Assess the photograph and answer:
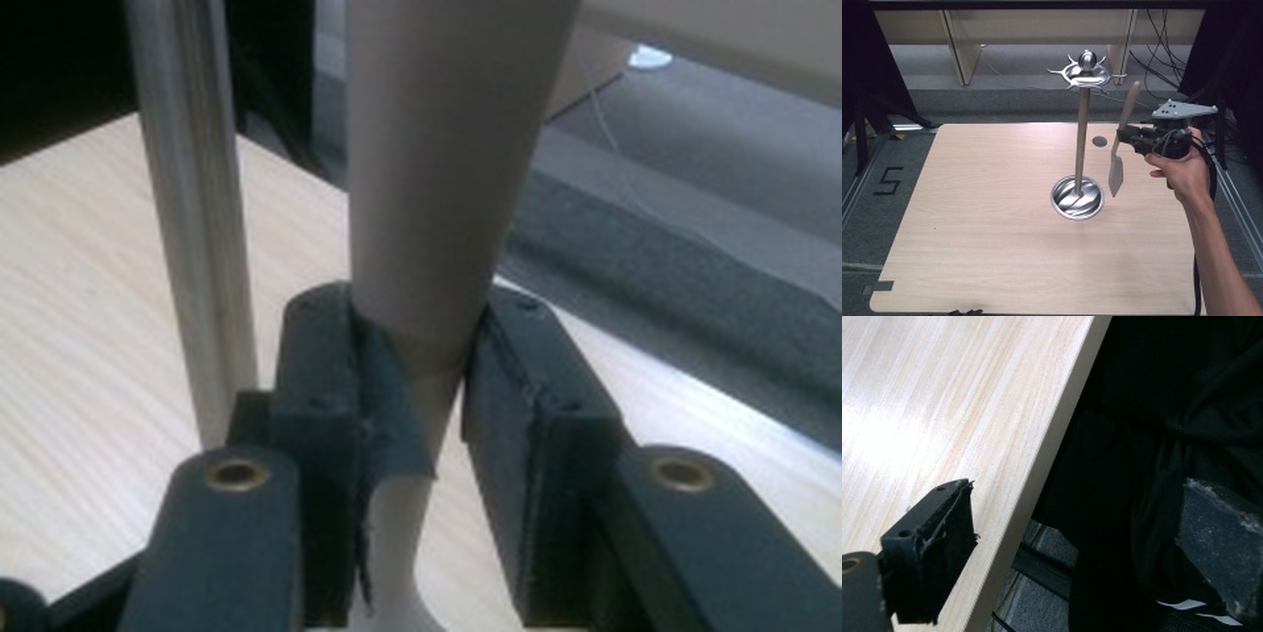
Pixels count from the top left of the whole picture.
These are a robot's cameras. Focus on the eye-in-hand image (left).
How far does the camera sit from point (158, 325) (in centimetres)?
49.7

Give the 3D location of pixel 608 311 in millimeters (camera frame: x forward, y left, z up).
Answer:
(1700, -384, 12)

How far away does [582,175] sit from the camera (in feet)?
6.772

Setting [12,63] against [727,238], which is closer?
[12,63]

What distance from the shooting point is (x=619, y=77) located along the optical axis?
8.132 ft

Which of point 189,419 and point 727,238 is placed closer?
point 189,419

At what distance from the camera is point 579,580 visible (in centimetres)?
8.3

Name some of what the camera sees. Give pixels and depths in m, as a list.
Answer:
- spatula [458,77]: 0.068 m

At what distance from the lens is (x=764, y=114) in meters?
2.382

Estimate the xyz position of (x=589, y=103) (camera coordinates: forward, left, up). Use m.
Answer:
(2.350, -0.486, 0.621)

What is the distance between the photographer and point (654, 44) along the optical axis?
5.843 ft

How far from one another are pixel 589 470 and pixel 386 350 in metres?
0.028

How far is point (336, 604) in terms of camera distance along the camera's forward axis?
0.082m

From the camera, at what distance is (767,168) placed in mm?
2159

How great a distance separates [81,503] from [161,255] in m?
0.208

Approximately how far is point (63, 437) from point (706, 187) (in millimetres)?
1922

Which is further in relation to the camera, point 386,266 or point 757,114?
point 757,114

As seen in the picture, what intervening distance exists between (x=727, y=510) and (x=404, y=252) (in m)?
0.039
